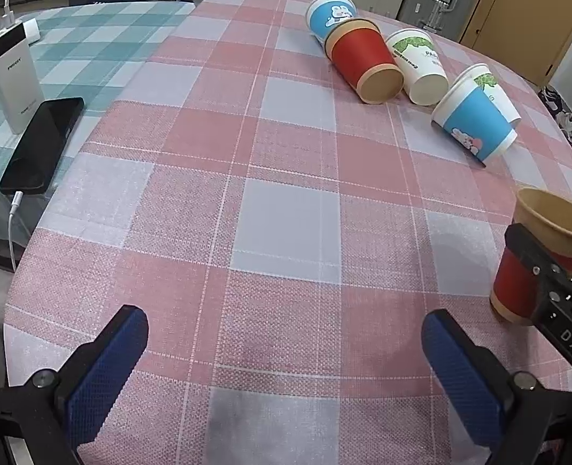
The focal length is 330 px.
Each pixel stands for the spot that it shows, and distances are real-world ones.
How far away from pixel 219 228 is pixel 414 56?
0.300 metres

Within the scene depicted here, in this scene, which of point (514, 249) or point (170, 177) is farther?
point (170, 177)

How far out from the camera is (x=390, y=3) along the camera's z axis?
1304 mm

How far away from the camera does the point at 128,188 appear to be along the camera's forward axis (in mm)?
224

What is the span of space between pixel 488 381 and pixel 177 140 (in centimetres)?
26.4

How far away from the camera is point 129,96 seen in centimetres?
27.8

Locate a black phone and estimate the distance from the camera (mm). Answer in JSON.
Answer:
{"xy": [44, 146], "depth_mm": 323}

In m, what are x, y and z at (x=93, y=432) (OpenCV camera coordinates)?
(-0.052, 0.055, 0.066)

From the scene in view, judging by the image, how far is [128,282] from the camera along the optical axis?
18.8 centimetres

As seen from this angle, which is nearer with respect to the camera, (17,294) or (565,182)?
(17,294)

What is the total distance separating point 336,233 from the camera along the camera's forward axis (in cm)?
23.5

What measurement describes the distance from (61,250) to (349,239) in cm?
20.5

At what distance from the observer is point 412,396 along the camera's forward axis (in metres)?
0.179

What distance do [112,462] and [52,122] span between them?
0.412m

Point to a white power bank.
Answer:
[10,79]

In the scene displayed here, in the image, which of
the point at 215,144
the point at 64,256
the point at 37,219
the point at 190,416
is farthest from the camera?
the point at 37,219

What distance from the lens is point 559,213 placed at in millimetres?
191

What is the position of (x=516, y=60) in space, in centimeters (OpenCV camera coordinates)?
(179.6, -129.7, 181.3)

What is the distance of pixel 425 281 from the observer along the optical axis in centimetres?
22.6

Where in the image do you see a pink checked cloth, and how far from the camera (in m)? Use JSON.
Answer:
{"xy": [282, 178], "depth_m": 0.253}
